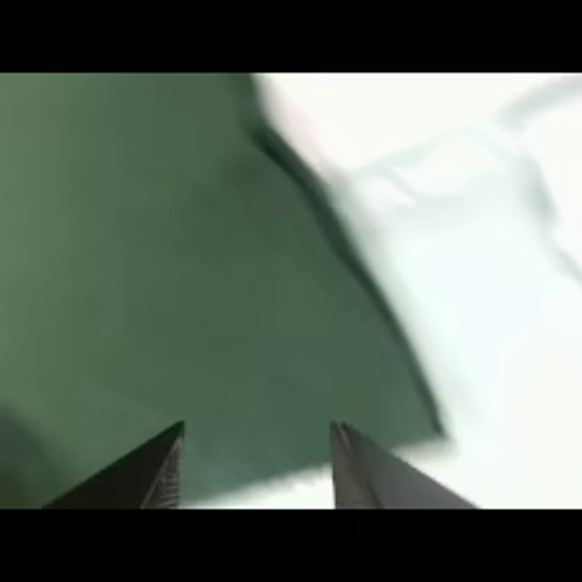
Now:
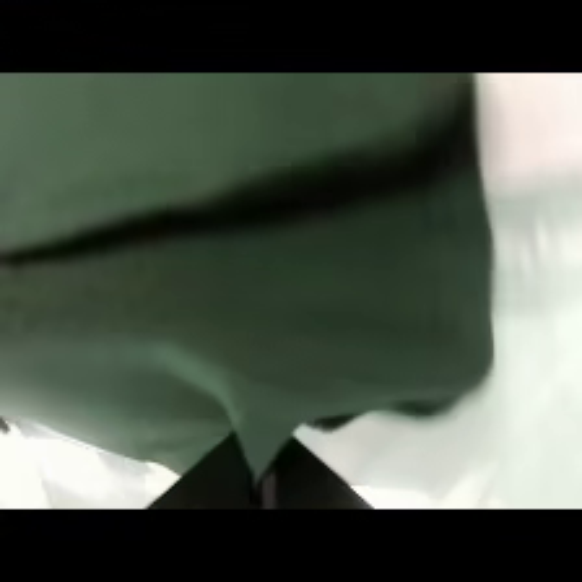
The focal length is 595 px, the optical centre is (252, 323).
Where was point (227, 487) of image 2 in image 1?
on the gripper
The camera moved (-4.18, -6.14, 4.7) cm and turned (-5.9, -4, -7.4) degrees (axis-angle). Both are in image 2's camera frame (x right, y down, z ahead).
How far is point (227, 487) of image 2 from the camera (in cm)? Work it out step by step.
Match in image 1: it moves with the camera, so can't triangulate
Depth by eye ≈ 14.1 cm
